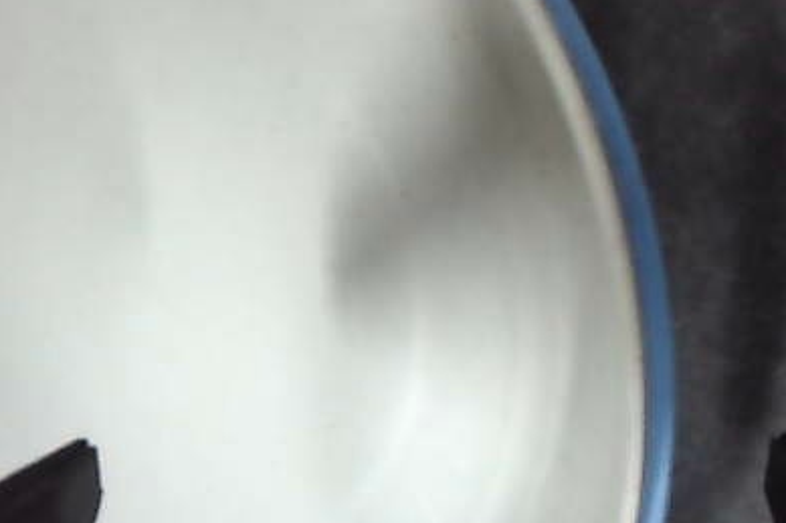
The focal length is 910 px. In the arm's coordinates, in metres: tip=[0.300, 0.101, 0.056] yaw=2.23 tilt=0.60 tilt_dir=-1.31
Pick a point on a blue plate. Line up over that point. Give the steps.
Blue plate: at (643, 273)
Where the gripper would land: (511, 421)
Offset right in the image ≈ 0.021 m
Offset up in the image ≈ 0.025 m
Image right, in the arm's axes = (cos(yaw), sin(yaw)) = (cos(2.23), sin(2.23)) = (-0.612, 0.790)
Image up, in the arm's axes = (-sin(yaw), cos(yaw)) = (-0.790, -0.612)
Move = offset right × image right + offset up × image up = 0.021 × (-0.612, 0.790) + 0.025 × (-0.790, -0.612) = (-0.033, 0.001) m
New position = tip + move = (0.300, 0.101) + (-0.033, 0.001) = (0.267, 0.102) m
Length of the move = √((-0.033)² + 0.001²) = 0.033 m
Lined up before moving (within 0.02 m)? 0.033 ≥ 0.02, so no
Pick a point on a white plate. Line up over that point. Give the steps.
White plate: at (176, 170)
Where the gripper would land: (511, 421)
Offset right in the image ≈ -0.067 m
Offset up in the image ≈ 0.036 m
Image right, in the arm's axes = (cos(yaw), sin(yaw)) = (cos(2.23), sin(2.23)) = (-0.612, 0.790)
Image up, in the arm's axes = (-sin(yaw), cos(yaw)) = (-0.790, -0.612)
Move = offset right × image right + offset up × image up = -0.067 × (-0.612, 0.790) + 0.036 × (-0.790, -0.612) = (0.013, -0.075) m
New position = tip + move = (0.300, 0.101) + (0.013, -0.075) = (0.313, 0.026) m
Length of the move = √(0.013² + (-0.075)²) = 0.076 m
Lined up before moving (within 0.02 m)? 0.076 ≥ 0.02, so no
